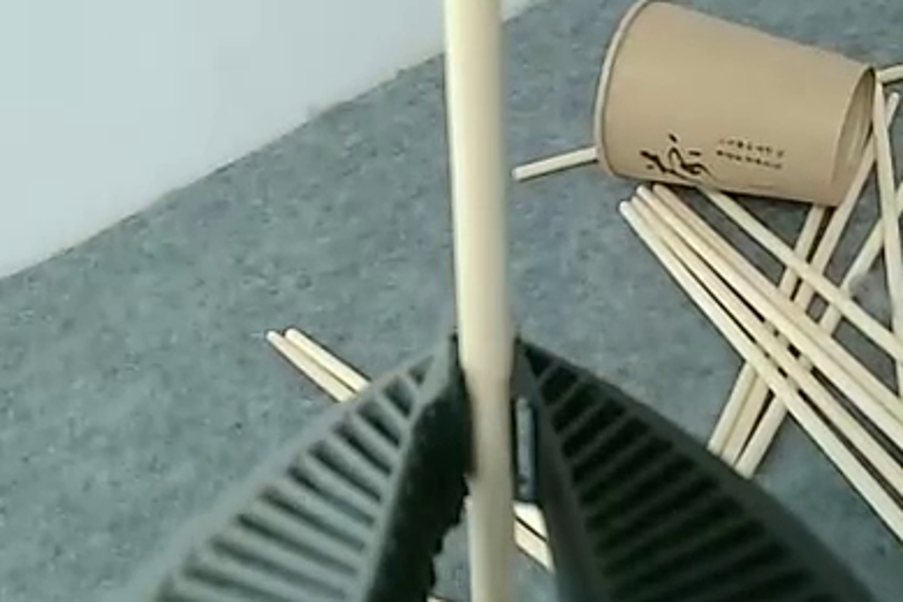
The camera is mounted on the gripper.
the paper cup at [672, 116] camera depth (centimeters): 39.9
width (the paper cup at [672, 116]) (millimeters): 64
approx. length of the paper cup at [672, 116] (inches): 4.1
